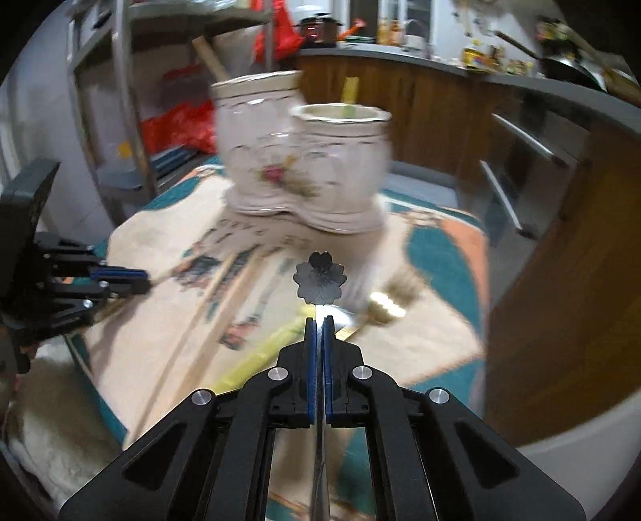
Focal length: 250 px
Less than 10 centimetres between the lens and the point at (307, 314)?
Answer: no
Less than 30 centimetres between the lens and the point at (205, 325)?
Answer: yes
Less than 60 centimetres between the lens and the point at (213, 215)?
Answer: yes
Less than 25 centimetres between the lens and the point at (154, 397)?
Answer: yes
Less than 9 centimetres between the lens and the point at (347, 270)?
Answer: no
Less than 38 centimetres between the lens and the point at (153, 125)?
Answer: no
